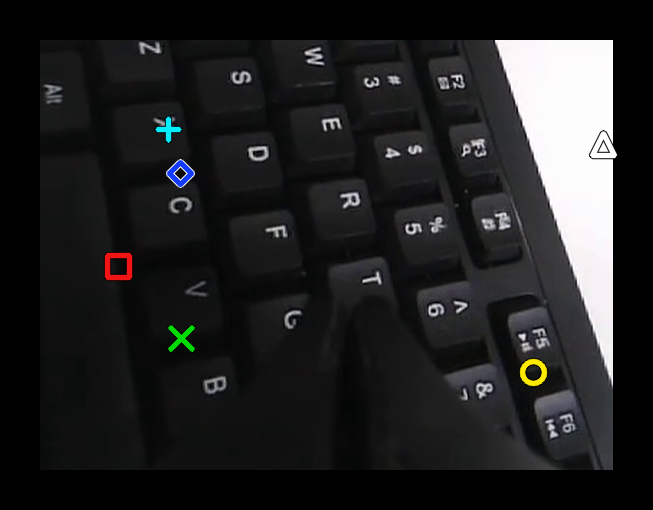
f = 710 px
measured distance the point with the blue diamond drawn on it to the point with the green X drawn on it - 3.6 centimeters
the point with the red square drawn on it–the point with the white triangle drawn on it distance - 15.1 centimeters
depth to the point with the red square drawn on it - 14.8 centimeters
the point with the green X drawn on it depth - 14.6 centimeters
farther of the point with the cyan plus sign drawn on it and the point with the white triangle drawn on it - the point with the white triangle drawn on it
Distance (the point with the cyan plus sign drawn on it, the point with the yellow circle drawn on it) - 9.9 centimeters
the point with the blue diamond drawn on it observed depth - 15.6 centimeters
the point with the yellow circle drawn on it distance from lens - 16.5 centimeters
